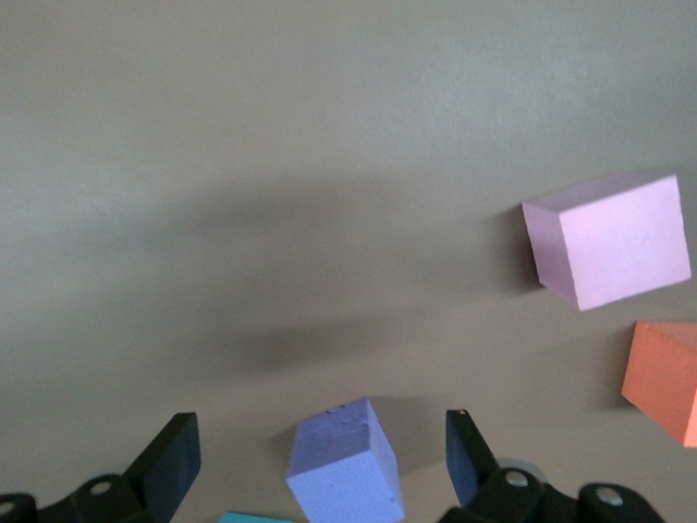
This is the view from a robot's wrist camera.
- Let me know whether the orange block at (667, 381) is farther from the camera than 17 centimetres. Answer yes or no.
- Yes.
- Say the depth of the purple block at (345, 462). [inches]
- 10.5 inches.
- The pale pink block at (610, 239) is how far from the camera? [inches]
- 9.0 inches.
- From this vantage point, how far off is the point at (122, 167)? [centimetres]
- 28.1 centimetres.
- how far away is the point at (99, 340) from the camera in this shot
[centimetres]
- 31.2 centimetres.
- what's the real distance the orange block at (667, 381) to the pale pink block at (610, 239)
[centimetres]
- 11.7 centimetres.
